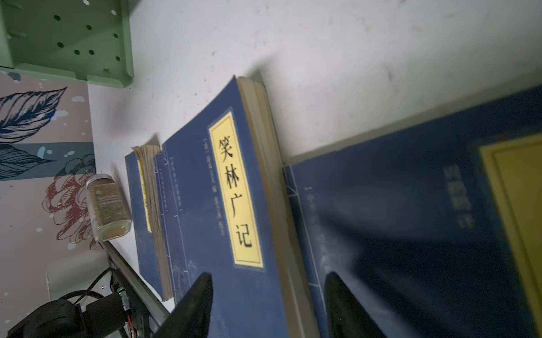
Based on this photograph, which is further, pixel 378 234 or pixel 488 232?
pixel 378 234

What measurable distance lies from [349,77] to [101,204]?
43.3 cm

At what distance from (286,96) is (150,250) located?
0.901 feet

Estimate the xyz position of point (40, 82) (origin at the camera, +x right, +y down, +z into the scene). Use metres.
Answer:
(-0.593, -0.209, 0.519)

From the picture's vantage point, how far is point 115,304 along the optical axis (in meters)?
0.390

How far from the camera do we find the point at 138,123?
30.4cm

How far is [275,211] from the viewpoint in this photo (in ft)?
0.382

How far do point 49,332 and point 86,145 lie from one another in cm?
46.1

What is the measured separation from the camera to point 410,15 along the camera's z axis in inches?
3.28

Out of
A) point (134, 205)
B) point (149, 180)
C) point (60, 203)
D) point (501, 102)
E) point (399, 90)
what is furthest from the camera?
point (60, 203)

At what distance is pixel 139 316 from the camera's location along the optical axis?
1.204ft

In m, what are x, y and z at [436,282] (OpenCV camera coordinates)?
(0.063, 0.040, 0.080)

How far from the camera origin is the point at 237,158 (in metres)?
0.131

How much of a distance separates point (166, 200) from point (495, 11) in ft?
0.899

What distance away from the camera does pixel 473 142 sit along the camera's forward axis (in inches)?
2.72

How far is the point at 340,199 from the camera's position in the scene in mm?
102

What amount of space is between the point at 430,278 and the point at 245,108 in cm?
11.1

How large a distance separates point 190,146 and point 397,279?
0.520ft

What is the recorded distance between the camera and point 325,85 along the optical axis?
109mm

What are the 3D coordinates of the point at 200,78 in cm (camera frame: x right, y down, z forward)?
(-6.4, -7.7, 18.5)

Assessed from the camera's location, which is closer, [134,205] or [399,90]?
[399,90]

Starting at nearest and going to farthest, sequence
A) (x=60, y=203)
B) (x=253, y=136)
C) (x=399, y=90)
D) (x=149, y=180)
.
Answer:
(x=399, y=90), (x=253, y=136), (x=149, y=180), (x=60, y=203)

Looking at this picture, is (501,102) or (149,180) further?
(149,180)
